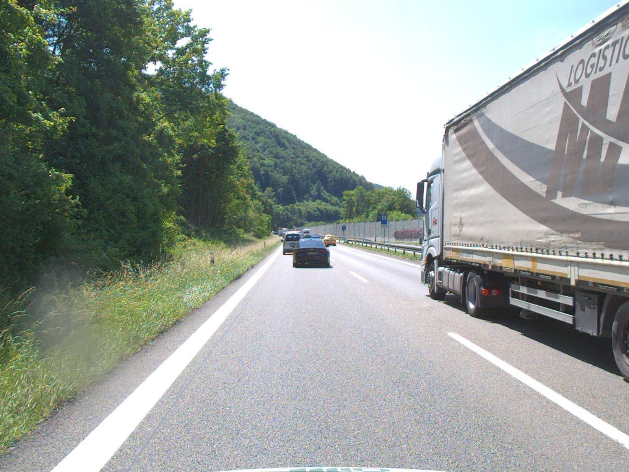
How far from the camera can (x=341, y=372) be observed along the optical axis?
7313 millimetres

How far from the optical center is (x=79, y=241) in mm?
18411

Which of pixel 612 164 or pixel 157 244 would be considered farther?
pixel 157 244

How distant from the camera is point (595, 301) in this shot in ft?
25.6

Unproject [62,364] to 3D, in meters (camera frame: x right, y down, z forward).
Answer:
(-2.44, 1.18, 6.11)

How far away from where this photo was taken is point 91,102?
2396 cm

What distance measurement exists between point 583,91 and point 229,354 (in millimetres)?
5517

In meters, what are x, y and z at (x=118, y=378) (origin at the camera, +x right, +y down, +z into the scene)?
(-2.11, 1.46, 6.82)

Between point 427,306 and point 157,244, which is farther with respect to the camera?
point 157,244

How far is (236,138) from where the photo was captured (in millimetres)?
76252

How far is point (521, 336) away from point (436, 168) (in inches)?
272

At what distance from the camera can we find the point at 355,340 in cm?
942

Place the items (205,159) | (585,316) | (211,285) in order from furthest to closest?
(205,159), (211,285), (585,316)

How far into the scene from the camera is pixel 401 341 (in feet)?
31.3

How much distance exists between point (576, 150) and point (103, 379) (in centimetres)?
628

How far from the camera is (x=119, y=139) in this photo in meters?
22.5

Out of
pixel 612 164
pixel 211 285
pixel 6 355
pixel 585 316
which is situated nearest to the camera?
pixel 6 355

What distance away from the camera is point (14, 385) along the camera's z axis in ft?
17.7

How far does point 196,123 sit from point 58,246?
55481mm

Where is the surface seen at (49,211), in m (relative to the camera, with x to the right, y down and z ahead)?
(-6.13, -0.55, 14.62)

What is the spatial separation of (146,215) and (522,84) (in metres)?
17.1

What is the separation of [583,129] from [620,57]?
3.57 feet

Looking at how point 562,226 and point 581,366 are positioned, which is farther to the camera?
point 562,226
